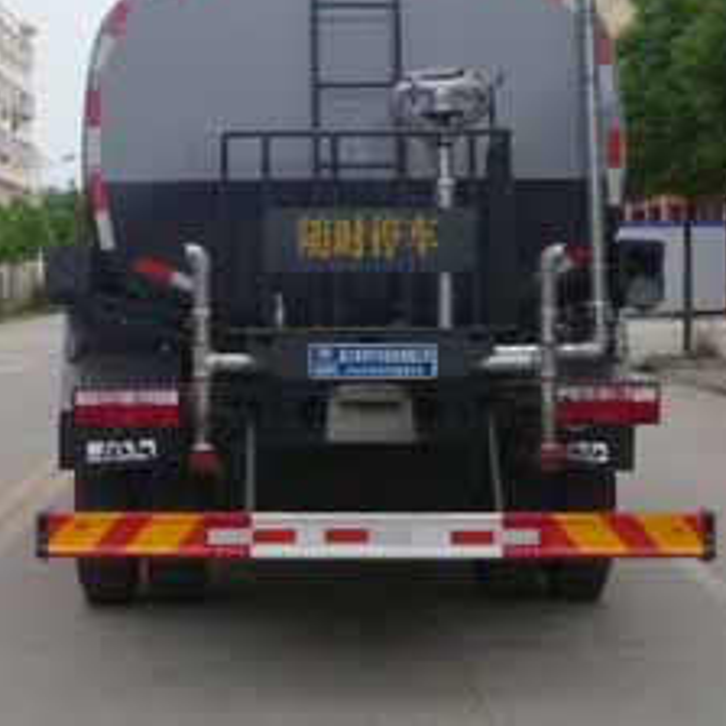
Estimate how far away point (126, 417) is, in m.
3.930
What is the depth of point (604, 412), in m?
3.950
